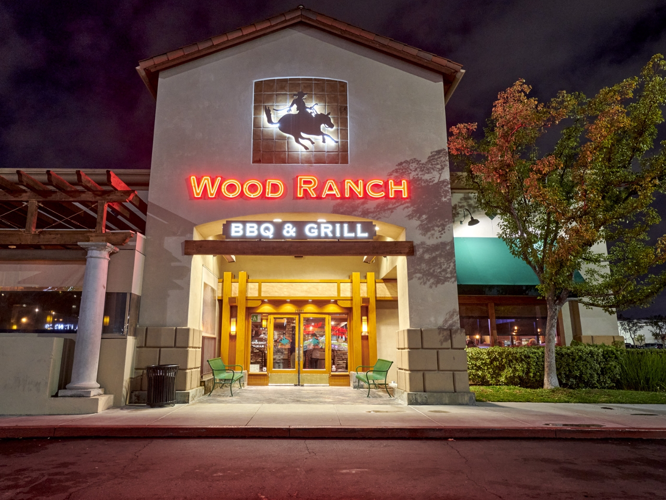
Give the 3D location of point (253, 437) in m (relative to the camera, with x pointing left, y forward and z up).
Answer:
(1.42, 8.40, -3.34)

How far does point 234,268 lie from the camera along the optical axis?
18051 millimetres

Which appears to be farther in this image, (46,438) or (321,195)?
(321,195)

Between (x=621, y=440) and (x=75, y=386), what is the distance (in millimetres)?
10818

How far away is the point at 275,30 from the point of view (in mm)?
14281

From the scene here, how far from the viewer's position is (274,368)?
56.8 ft

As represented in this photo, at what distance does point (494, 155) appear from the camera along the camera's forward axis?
1332cm

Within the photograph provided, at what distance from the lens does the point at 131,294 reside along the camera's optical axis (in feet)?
37.8

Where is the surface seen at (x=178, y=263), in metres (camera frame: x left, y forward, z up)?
(4.07, 12.24, -0.36)

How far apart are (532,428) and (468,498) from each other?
4.21 metres

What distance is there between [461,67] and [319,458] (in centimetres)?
1163

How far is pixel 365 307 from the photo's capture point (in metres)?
17.6

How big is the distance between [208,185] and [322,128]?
3642 millimetres

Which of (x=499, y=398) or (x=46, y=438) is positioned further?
(x=499, y=398)

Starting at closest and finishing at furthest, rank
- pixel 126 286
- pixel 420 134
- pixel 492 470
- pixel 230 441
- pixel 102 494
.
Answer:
pixel 102 494 < pixel 492 470 < pixel 230 441 < pixel 126 286 < pixel 420 134

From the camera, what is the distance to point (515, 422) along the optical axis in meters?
9.31

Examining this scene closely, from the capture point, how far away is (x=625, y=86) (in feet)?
42.6

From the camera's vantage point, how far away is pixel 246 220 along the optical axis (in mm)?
12729

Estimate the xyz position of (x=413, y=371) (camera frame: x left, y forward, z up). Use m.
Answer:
(-2.00, 12.19, -3.06)

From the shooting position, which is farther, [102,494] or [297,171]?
[297,171]

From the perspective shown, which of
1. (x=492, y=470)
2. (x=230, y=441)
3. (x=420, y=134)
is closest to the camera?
(x=492, y=470)

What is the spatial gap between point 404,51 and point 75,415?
12.7 metres

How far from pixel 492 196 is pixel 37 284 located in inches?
489
